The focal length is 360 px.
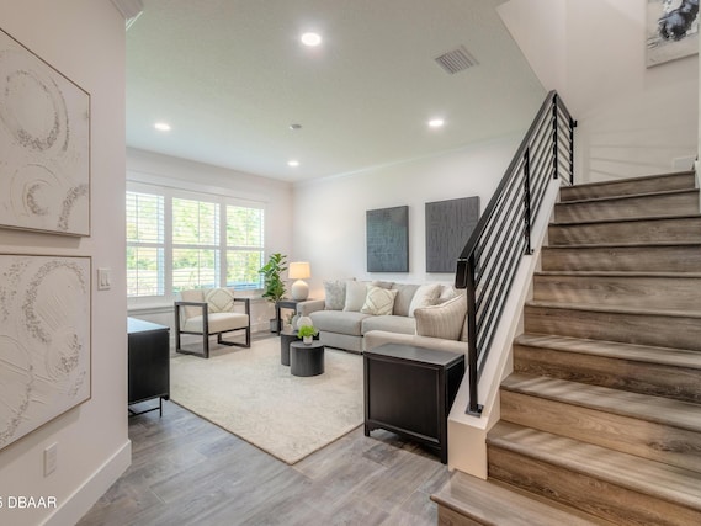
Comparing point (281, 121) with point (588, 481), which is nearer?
point (588, 481)

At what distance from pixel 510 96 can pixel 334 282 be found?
3416 millimetres

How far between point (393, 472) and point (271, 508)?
0.69 m

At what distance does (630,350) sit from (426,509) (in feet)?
4.06

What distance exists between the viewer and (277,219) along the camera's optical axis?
21.9ft

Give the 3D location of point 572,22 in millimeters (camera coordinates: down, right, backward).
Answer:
(-2555, 2361, -3863)

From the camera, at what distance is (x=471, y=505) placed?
4.83 feet

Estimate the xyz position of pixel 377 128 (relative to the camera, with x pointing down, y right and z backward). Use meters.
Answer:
(-1.49, 0.30, -4.04)

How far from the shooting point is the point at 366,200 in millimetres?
5862

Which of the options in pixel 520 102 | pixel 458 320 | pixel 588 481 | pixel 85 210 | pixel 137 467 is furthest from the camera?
pixel 520 102

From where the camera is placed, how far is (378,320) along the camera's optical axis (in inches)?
179

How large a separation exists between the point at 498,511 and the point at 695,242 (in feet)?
6.28

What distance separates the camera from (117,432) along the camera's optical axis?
2043 mm

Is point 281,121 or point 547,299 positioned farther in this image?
point 281,121

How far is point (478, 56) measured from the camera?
8.67ft

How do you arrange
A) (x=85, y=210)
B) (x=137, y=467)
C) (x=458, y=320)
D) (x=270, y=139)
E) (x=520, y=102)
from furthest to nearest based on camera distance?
(x=270, y=139), (x=520, y=102), (x=458, y=320), (x=137, y=467), (x=85, y=210)

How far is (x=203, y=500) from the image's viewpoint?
1.84m

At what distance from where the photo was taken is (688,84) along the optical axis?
3.37 m

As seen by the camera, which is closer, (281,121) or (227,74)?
(227,74)

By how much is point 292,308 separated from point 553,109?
4.29m

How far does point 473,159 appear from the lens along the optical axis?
15.5 feet

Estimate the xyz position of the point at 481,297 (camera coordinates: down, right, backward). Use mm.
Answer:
(166, 631, -1755)

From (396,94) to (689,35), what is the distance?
2828mm
